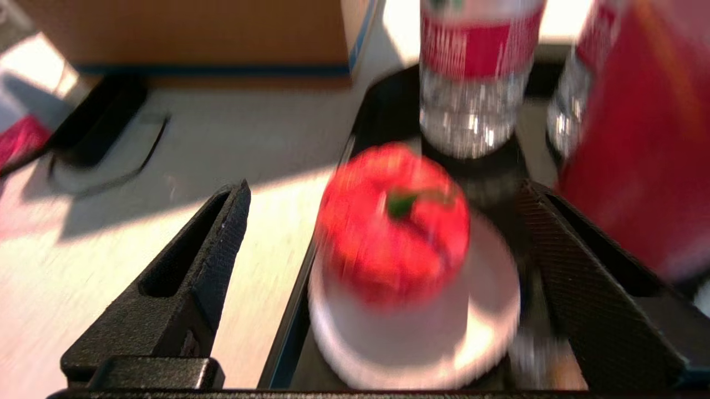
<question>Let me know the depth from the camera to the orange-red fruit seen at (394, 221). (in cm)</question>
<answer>16.1 centimeters.</answer>
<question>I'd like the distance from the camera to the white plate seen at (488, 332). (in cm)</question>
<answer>Depth: 17.7 centimeters.</answer>
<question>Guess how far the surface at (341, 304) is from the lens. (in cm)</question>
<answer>I'd say 19.4 centimeters.</answer>
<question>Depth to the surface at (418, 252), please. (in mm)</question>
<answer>Depth: 155 millimeters.</answer>
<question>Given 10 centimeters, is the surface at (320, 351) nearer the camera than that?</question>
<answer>no</answer>
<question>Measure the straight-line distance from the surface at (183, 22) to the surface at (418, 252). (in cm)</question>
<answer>Estimated: 26.9 centimeters.</answer>
